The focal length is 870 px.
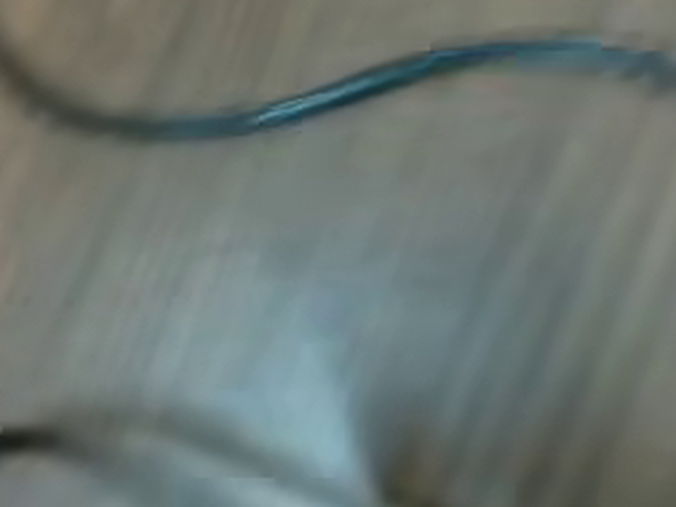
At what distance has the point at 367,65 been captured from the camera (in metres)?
0.192

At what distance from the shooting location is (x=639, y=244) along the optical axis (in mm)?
171

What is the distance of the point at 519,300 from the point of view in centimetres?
17.7

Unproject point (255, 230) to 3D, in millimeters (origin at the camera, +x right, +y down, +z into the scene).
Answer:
(-19, -5, 197)

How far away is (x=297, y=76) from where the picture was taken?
19.7cm

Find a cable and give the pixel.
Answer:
(530, 49)

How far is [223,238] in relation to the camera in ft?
0.652

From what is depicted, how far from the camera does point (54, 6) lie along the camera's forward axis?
219 millimetres

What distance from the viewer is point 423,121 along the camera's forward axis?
187 mm

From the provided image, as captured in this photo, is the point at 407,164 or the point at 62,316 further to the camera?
the point at 62,316

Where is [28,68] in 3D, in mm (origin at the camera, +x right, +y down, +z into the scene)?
(-78, -47, 219)

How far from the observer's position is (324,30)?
19.6 cm

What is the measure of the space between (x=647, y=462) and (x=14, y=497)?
0.147 meters

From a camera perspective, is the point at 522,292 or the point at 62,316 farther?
the point at 62,316

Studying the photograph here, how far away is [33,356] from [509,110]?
12.7cm

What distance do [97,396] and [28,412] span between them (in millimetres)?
20

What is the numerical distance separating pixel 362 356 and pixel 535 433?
0.039 m
